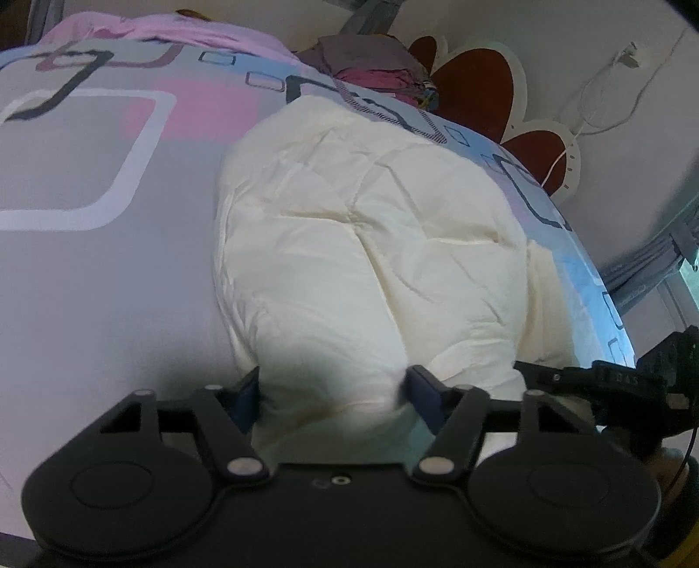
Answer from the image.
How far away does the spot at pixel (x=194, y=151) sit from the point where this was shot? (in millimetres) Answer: around 236 millimetres
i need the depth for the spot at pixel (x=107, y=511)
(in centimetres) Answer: around 4 centimetres
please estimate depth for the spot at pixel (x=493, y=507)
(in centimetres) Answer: around 5 centimetres
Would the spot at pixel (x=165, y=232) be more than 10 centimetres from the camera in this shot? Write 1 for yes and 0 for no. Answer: 1
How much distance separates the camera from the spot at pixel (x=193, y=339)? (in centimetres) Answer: around 15 centimetres
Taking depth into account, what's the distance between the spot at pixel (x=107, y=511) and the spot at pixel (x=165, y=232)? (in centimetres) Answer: around 18 centimetres
